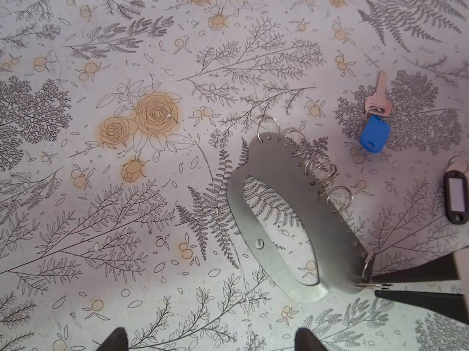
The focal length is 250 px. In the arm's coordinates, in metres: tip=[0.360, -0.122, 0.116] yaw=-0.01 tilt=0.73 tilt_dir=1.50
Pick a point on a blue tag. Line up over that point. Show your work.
Blue tag: pixel (375, 133)
Going straight down, the gripper lands at: (204, 305)
Error right in the image ≈ 0.162 m
Error up in the image ≈ 0.141 m
Image right, in the arm's axes = (cos(yaw), sin(yaw)) = (cos(-0.01), sin(-0.01)) = (1.000, -0.010)
Image up, in the arm's axes = (-sin(yaw), cos(yaw)) = (0.010, 1.000)
Move = error right × image right + error up × image up = 0.162 × (1.000, -0.010) + 0.141 × (0.010, 1.000) = (0.163, 0.139) m
New position = tip + move = (0.360, -0.122) + (0.163, 0.139) = (0.523, 0.017) m
Length of the move = √(0.163² + 0.139²) = 0.214 m
Lined up before moving (within 0.02 m)? 0.214 ≥ 0.02, so no
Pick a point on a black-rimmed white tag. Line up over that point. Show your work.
Black-rimmed white tag: pixel (457, 196)
Going straight down, the gripper lands at: (204, 305)
Error right in the image ≈ 0.239 m
Error up in the image ≈ 0.087 m
Image right, in the arm's axes = (cos(yaw), sin(yaw)) = (cos(-0.01), sin(-0.01)) = (1.000, -0.010)
Image up, in the arm's axes = (-sin(yaw), cos(yaw)) = (0.010, 1.000)
Move = error right × image right + error up × image up = 0.239 × (1.000, -0.010) + 0.087 × (0.010, 1.000) = (0.240, 0.085) m
New position = tip + move = (0.360, -0.122) + (0.240, 0.085) = (0.600, -0.037) m
Length of the move = √(0.240² + 0.085²) = 0.255 m
Lined up before moving (within 0.02 m)? 0.255 ≥ 0.02, so no
